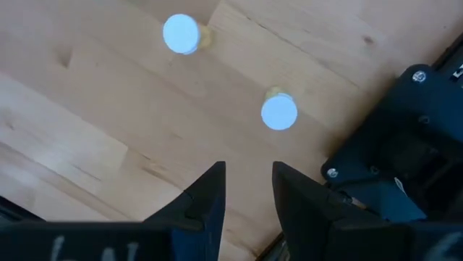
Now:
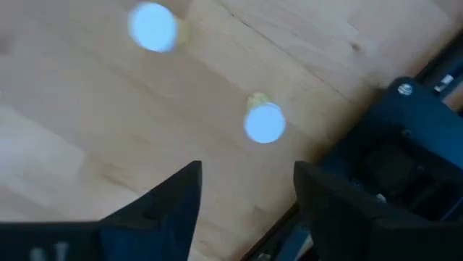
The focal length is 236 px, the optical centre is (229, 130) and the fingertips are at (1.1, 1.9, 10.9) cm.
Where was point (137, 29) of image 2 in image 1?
[168, 36]
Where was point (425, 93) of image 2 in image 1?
[440, 79]
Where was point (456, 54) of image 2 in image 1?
out of view
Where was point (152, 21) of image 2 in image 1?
[180, 29]
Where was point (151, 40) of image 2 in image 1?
[179, 46]
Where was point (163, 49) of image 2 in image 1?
[190, 51]
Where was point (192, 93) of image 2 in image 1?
[216, 91]
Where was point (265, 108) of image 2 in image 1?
[278, 98]
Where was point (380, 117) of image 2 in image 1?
[396, 104]
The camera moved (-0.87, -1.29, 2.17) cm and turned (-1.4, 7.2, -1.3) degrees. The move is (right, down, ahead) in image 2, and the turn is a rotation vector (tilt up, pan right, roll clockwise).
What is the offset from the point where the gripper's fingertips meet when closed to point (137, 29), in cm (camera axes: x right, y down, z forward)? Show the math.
Match in image 1: (168, 36)
Lens distortion: small
Corrected for the turn = (168, 36) rotated by (1.4, -7.2, 1.3) degrees = (137, 23)
Shift in y = 23 − 29 = -6 px, too small to triangulate
Depth by eye ≈ 13.9 cm
Right of the camera = (x − centre x) × depth / focal length = (137 − 229) × 13.9 / 236 = -5.4 cm
Down from the camera = (y − centre y) × depth / focal length = (29 − 130) × 13.9 / 236 = -5.9 cm
From the fingertips = (right, down, depth) − fingertips = (-5.4, -5.9, 13.9) − (1.1, 1.9, 10.9) = (-6.5, -7.8, 3.0) cm
Is that point where the fingertips would close? no
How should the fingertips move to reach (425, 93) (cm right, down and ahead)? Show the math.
Match in image 1: (440, 79)
Lens distortion: small
Corrected for the turn = (440, 79) rotated by (1.4, -7.2, 1.3) degrees = (394, 82)
Shift in x = 394 − 425 = -31 px
Pixels from centre = 394 − 229 = 165 px
Depth = (focal length × move right − pixels from centre × move ahead) / shift = (236 × (-0.87) − 165 × 2.17) / (-31) = (-205.32 − 358.05) / (-31) = -563.37 / (-31) = 18.2 cm
Right of the camera ≈ 15.3 cm
Down from the camera ≈ -2.8 cm
From the fingertips = (right, down, depth) − fingertips = (15.3, -2.8, 18.2) − (1.1, 1.9, 10.9) = (14.2, -4.7, 7.3) cm
Is that point where the fingertips would close? no
